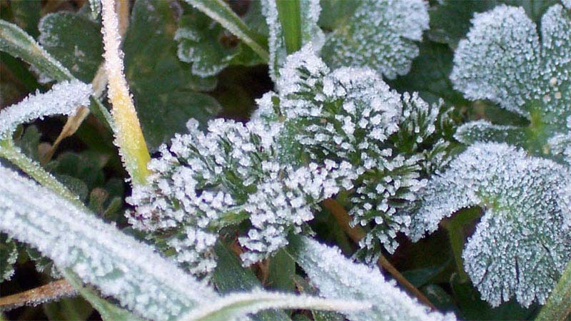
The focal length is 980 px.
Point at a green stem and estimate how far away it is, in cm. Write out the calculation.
Position in the image: (460, 236)
Endpoints: (460, 279), (462, 210)
Span in pixels = sqrt((462 - 460)^2 + (279 - 210)^2) = 69 px
Real span ≈ 1.0 cm
Depth = focal length * real span / span in pixels = 980 * 1.0 / 69 = 14.2 cm
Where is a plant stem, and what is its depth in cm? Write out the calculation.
Position in the image: (382, 260)
Endpoints: (325, 201), (432, 308)
Span in pixels = sqrt((432 - 325)^2 + (308 - 201)^2) = 151 px
Real span ≈ 2.2 cm
Depth = focal length * real span / span in pixels = 980 * 2.2 / 151 = 14.3 cm
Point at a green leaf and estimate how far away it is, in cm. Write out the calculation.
Position in the image: (210, 46)
Endpoints: (176, 31), (263, 63)
Span in pixels = sqrt((263 - 176)^2 + (63 - 31)^2) = 93 px
Real span ≈ 1.4 cm
Depth = focal length * real span / span in pixels = 980 * 1.4 / 93 = 14.8 cm
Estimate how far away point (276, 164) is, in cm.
12.5
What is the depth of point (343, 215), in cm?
14.1
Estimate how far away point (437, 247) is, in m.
0.150
